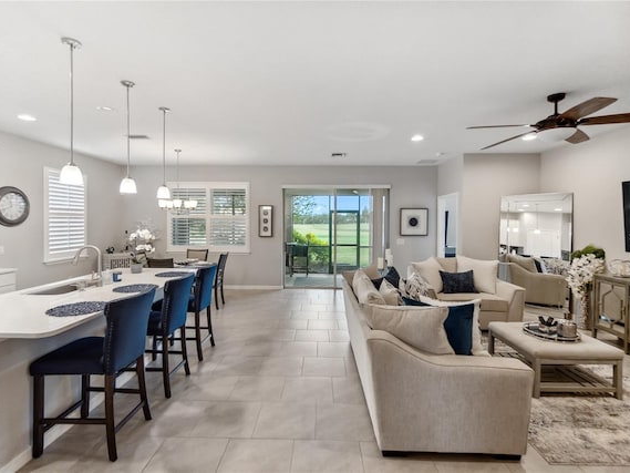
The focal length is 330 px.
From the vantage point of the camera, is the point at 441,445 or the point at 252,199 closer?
the point at 441,445

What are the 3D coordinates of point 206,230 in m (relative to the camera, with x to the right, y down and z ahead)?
(-2.41, -0.12, 7.41)

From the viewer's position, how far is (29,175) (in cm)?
507

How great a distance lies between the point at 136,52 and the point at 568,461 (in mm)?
4011

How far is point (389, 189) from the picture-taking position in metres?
7.34

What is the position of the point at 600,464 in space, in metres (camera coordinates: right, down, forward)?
(1.72, 1.37, 2.01)

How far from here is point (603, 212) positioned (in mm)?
4558

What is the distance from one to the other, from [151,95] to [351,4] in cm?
233

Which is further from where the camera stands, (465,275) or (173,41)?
(465,275)

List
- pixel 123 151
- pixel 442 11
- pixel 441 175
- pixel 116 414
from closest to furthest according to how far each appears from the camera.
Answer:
pixel 442 11 < pixel 116 414 < pixel 123 151 < pixel 441 175

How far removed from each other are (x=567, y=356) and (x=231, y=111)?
13.0 ft

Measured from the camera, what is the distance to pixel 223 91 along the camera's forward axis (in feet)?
10.6

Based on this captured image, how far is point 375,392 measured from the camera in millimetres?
2030

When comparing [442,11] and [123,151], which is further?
[123,151]

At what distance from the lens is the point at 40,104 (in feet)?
11.8

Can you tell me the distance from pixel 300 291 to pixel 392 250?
2.21m

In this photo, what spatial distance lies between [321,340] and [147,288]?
211 centimetres

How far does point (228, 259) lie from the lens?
7340mm

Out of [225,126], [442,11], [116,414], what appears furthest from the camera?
[225,126]

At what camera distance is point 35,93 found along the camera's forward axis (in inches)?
130

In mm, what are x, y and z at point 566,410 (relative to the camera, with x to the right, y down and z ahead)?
(1947, 1348, 2591)

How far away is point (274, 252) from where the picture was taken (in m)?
7.34

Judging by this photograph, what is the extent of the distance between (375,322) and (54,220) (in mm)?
5852
